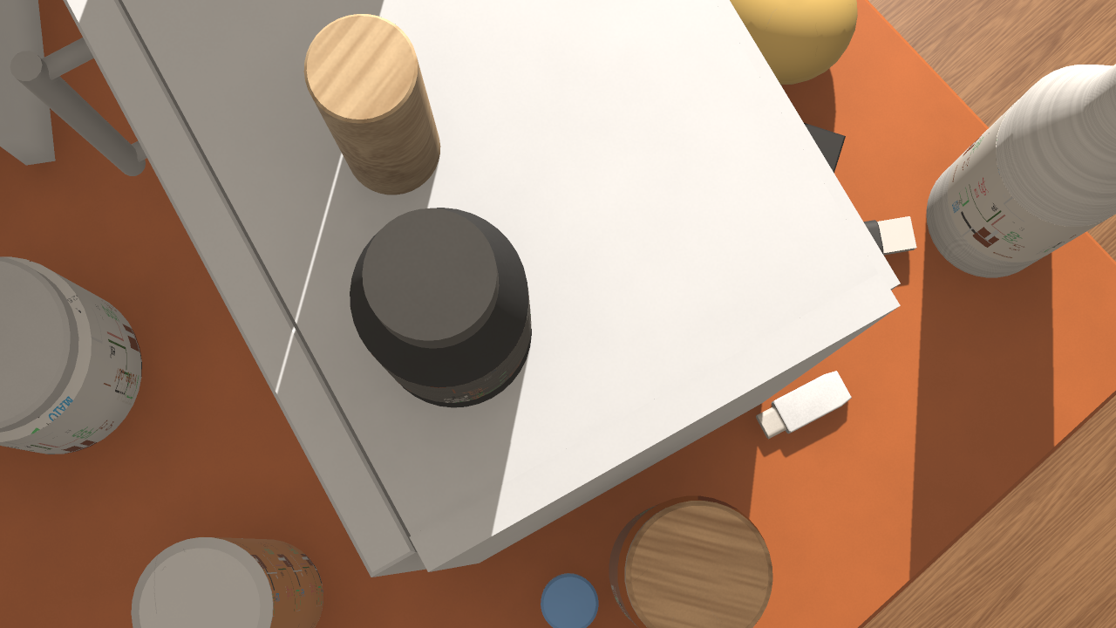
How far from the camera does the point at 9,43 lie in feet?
2.225

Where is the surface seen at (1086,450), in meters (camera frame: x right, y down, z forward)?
(0.482, 0.124, 1.376)

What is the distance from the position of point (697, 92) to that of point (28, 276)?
31.3 centimetres

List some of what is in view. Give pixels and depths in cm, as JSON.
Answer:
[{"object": "cylinder", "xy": [569, 602], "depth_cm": 66.6}]

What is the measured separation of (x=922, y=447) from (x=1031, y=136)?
18.4 centimetres

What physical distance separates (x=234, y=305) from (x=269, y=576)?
180 millimetres

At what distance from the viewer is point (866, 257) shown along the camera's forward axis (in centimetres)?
42.8

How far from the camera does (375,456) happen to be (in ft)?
1.375

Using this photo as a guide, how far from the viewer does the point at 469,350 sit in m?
0.351

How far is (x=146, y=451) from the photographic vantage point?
27.70 inches

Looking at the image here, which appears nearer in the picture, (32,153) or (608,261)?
(608,261)

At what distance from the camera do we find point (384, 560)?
415 millimetres

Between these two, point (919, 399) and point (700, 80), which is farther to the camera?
point (919, 399)

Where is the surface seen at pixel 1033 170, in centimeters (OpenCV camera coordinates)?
(18.2, -5.5, 57.8)

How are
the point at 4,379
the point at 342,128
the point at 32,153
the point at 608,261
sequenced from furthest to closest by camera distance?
the point at 32,153, the point at 4,379, the point at 608,261, the point at 342,128

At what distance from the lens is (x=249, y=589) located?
1.844 feet

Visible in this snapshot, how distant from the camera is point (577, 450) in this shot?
16.50 inches

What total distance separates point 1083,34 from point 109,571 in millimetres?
1095
